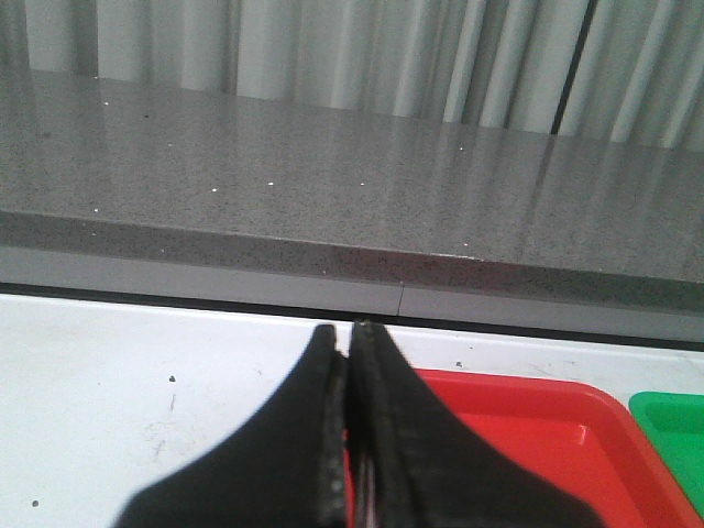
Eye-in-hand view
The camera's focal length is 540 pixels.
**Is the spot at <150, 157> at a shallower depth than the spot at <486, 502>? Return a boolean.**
False

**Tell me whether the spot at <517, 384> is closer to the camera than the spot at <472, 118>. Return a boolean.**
True

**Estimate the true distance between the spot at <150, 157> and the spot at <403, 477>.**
approx 734 millimetres

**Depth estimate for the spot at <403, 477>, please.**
68 millimetres from the camera.

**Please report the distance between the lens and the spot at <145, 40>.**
I'd say 1122 millimetres.

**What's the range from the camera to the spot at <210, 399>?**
Roughly 474 millimetres from the viewpoint.

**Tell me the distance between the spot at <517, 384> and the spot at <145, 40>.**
roughly 1012 millimetres

